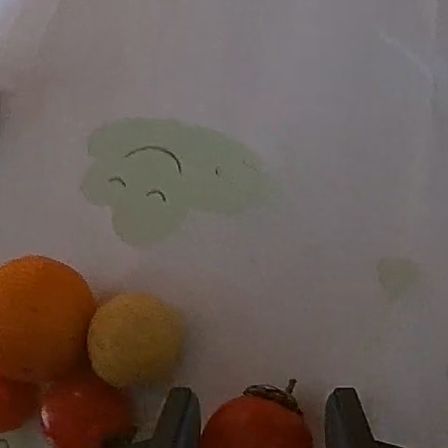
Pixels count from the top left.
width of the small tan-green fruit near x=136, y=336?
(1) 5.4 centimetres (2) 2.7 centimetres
(2)
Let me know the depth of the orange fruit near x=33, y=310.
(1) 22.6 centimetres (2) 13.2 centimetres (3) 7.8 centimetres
(2)
